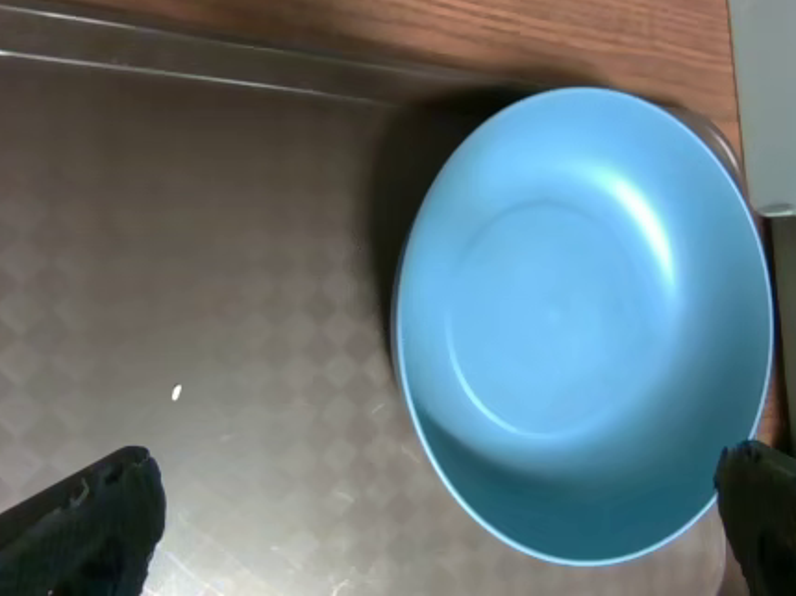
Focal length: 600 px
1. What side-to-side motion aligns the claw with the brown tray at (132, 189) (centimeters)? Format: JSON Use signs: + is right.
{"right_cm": -11.5}
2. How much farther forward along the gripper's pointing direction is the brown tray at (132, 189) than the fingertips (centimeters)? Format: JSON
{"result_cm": 14.6}
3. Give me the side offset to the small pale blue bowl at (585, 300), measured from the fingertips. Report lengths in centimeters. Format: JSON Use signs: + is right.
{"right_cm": 7.7}
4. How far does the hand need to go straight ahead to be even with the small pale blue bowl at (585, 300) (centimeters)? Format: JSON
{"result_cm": 20.0}
